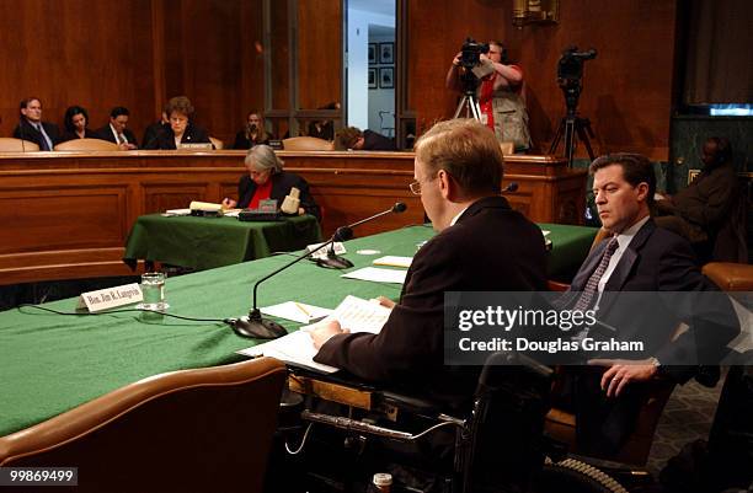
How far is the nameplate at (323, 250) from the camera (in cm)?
327.3
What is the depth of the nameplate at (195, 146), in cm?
596.5
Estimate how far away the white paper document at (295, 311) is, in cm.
228.5
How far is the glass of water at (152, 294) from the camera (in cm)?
228.3
